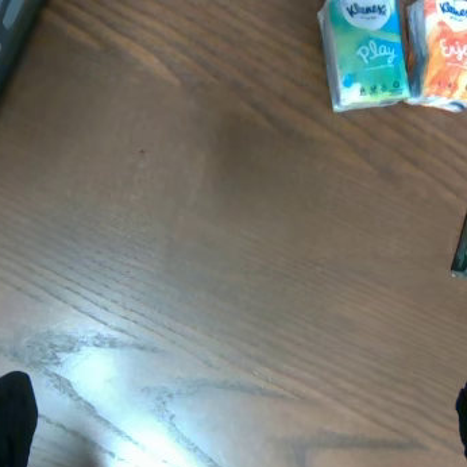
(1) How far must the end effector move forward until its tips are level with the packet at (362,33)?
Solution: 0.26 m more.
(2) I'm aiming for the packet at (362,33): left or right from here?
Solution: right
